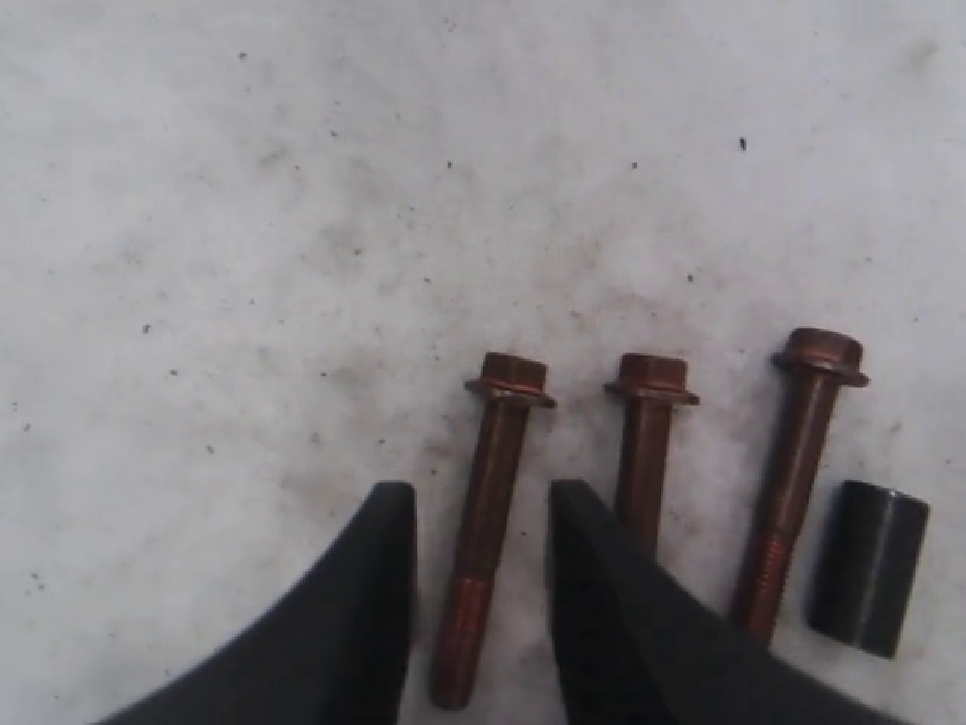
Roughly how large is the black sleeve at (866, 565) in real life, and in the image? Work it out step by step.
Physical size ≈ 3.3 cm
Edge pixels: (847, 643), (885, 488)
Apparent size = √((885 - 847)² + (643 - 488)²) = 160 px
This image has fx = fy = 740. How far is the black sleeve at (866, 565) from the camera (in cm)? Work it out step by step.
Depth = focal length · physical size / apparent size = 740 · 3.3 / 160 = 15.3 cm
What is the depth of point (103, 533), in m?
0.156
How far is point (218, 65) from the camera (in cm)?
16.8
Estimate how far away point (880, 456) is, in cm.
17.5
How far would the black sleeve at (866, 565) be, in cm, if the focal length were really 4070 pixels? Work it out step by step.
Depth = focal length · physical size / apparent size = 4070 · 3.3 / 160 = 83.9 cm
